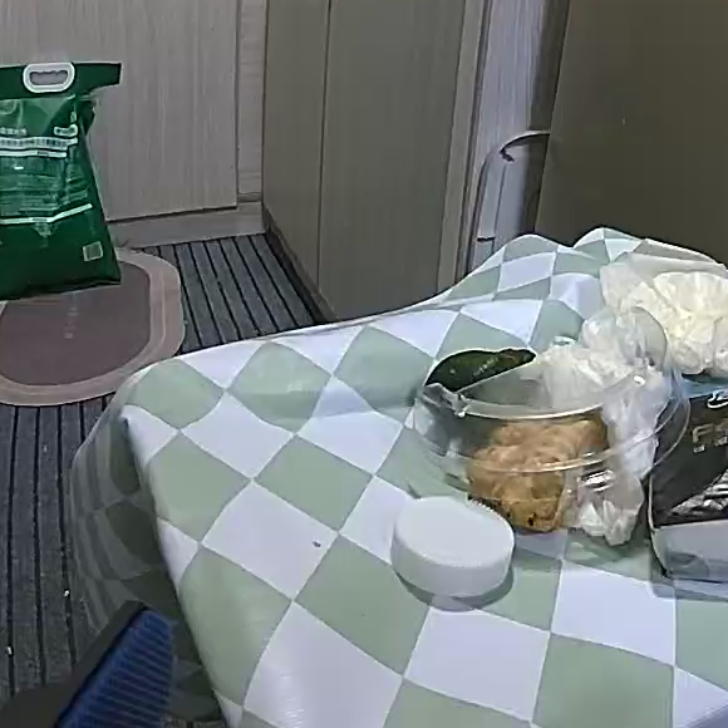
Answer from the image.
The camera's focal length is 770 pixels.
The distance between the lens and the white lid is 18.6 centimeters.
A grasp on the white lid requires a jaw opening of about 2.9 centimeters.
